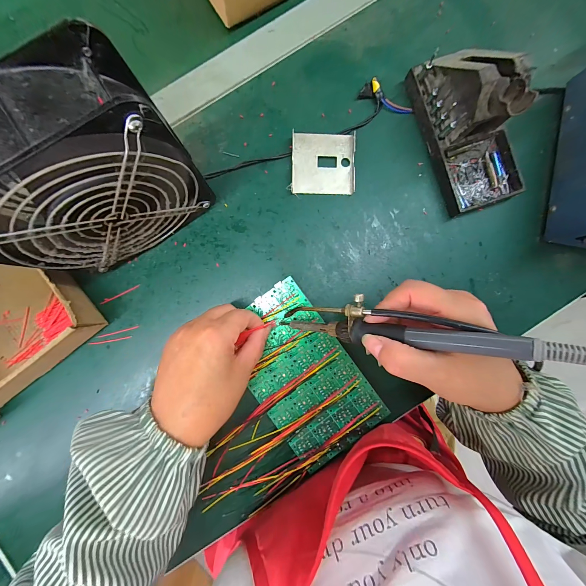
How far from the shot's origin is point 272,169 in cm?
28.4

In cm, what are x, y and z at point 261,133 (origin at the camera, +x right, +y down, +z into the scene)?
(-3.5, -17.7, 28.5)

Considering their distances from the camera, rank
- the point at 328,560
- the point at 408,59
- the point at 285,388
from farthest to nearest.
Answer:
the point at 408,59, the point at 285,388, the point at 328,560

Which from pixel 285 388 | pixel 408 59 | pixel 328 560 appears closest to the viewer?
pixel 328 560

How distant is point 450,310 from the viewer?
167 millimetres

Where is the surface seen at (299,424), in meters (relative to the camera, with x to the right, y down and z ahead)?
(0.007, 0.135, 0.264)

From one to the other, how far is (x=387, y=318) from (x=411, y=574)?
16.4cm

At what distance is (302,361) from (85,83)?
26.1cm

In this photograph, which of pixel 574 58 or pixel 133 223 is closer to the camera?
pixel 133 223

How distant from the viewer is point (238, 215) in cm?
28.2

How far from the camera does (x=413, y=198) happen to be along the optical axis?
288 mm

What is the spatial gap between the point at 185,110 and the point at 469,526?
45.1cm

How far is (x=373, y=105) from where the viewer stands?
0.942ft

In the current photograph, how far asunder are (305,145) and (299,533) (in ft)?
1.170

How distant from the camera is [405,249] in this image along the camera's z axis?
11.20 inches

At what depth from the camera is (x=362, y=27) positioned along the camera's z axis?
0.961 feet

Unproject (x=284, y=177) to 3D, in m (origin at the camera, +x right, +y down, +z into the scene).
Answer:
(-0.010, -0.128, 0.283)

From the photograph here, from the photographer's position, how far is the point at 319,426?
26.4 centimetres

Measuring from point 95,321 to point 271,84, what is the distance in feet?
1.035

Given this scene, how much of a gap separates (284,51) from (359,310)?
307 millimetres

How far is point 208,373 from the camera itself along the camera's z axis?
0.182 metres

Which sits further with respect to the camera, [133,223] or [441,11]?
[441,11]
